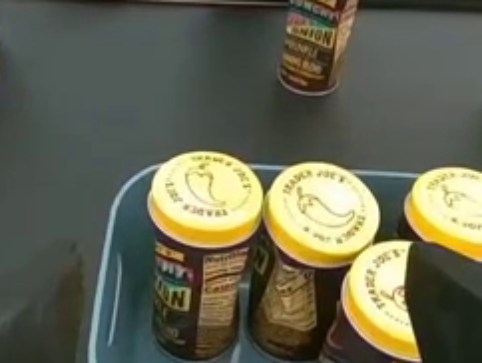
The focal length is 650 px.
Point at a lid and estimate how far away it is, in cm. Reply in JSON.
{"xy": [321, 216], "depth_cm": 27.8}
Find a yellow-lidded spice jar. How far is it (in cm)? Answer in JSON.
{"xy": [208, 188], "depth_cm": 28.2}
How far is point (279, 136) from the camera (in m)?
0.472
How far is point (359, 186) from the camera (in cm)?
29.2
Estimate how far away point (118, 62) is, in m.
0.530
